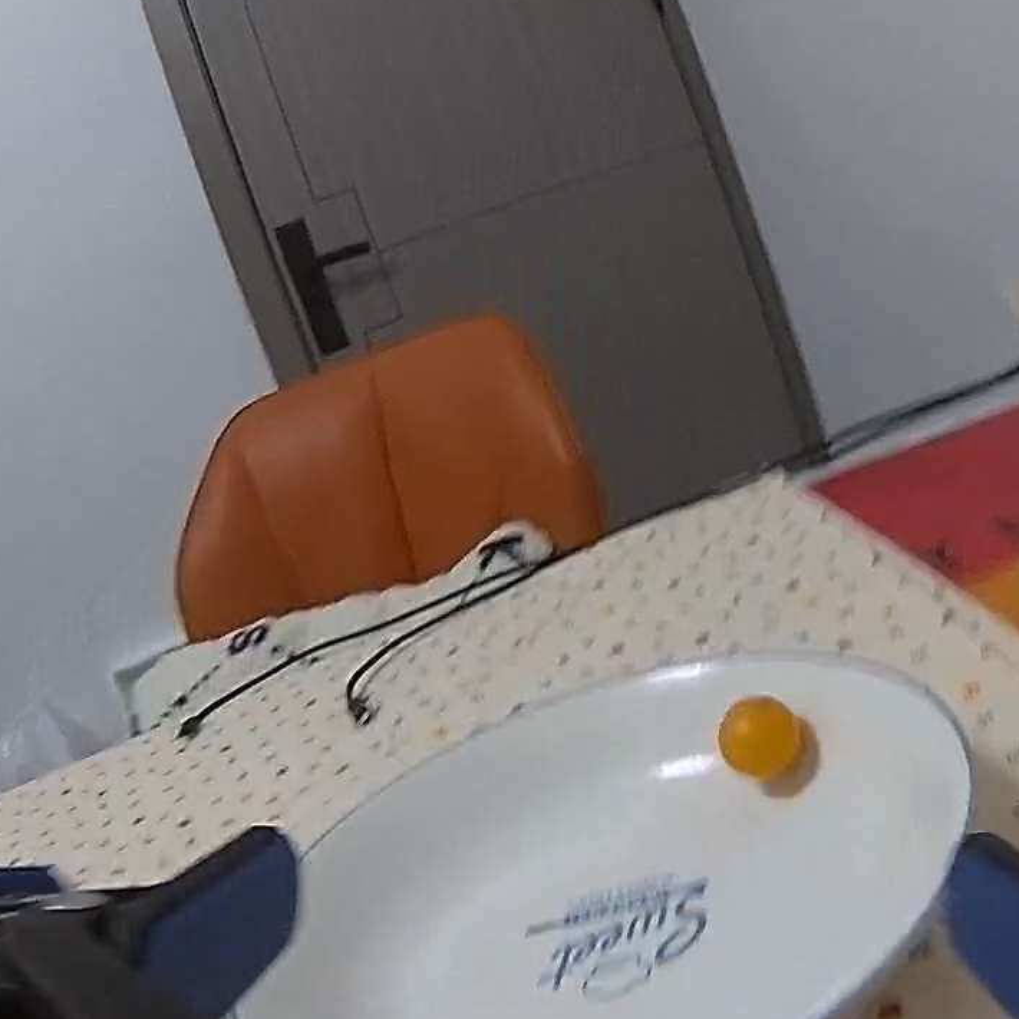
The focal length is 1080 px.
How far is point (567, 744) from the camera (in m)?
0.37
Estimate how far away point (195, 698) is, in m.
0.98
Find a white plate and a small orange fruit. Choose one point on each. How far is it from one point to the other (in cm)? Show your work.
White plate: pixel (574, 927), depth: about 30.6 cm
Small orange fruit: pixel (758, 739), depth: about 32.1 cm
Offset in the image plane: about 7.7 cm
Depth offset = 32.1 - 30.6 = 1.5 cm
Straight-line distance = sqrt(offset in the image plane^2 + depth offset^2) = sqrt(7.7^2 + 1.5^2) = 7.8 cm
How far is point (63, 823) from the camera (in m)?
0.55
